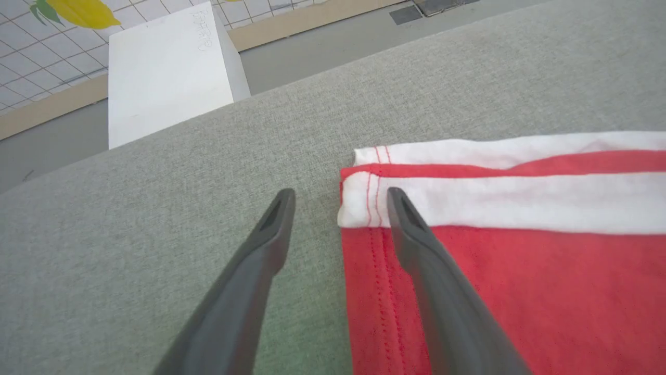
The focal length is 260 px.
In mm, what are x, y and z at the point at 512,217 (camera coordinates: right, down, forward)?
(77, 17, 106)

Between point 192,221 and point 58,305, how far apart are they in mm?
78

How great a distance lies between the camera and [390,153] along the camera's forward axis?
0.128 meters

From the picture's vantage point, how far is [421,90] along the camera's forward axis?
0.149 meters

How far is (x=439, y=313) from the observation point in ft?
0.204

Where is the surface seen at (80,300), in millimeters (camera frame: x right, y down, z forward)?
(-123, 61, 118)

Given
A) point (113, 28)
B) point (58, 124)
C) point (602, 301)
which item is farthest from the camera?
point (58, 124)

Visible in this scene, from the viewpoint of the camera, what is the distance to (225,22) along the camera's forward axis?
1.813 ft

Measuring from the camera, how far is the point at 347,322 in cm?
10.2

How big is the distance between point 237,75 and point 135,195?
45.0 centimetres

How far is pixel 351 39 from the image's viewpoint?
0.633 metres

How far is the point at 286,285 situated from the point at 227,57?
51.3 cm

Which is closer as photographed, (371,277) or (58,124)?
(371,277)

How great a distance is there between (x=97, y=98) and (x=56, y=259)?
694mm

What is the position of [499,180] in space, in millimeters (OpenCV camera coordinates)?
(73, 1, 110)

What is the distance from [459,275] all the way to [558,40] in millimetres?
184

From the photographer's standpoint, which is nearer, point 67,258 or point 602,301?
point 602,301

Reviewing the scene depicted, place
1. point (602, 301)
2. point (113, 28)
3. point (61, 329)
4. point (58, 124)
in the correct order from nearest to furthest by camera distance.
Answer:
1. point (602, 301)
2. point (61, 329)
3. point (113, 28)
4. point (58, 124)

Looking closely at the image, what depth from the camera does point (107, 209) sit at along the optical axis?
0.138 m

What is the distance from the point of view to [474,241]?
10.7 centimetres

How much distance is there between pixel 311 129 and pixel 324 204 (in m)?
0.046

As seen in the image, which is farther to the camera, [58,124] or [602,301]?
[58,124]

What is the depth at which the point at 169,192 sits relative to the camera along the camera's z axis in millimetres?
138
